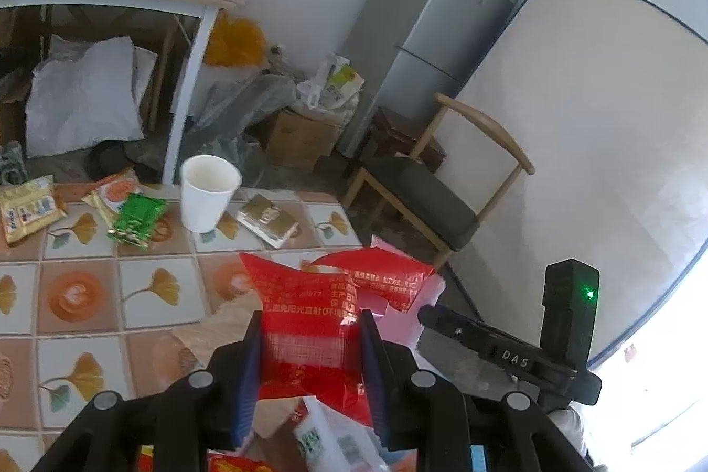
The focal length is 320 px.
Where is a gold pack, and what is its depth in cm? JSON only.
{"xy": [267, 218], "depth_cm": 44.1}
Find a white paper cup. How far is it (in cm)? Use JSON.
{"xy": [206, 193], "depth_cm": 35.0}
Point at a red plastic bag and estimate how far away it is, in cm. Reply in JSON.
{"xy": [306, 305], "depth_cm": 10.8}
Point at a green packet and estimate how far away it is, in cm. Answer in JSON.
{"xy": [135, 218], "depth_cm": 33.7}
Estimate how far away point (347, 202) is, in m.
1.053
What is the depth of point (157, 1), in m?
0.497
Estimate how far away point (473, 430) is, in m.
0.062
